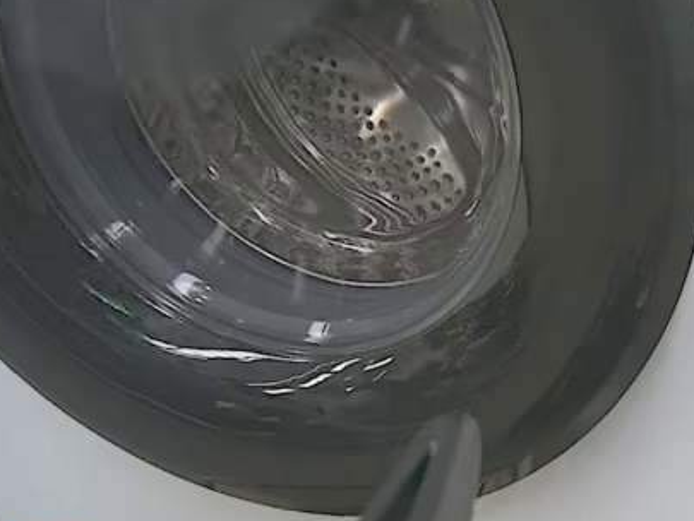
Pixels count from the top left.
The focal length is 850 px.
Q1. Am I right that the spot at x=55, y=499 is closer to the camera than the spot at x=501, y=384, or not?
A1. No.

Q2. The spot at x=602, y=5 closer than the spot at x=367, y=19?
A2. Yes.

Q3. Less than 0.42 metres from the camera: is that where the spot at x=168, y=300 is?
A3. No.

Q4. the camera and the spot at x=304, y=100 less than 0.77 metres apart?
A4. Yes.

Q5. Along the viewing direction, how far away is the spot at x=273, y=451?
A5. About 0.518 metres.

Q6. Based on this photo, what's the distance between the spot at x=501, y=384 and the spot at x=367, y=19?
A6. About 0.203 metres.

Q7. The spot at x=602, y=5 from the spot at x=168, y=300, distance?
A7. About 0.319 metres.

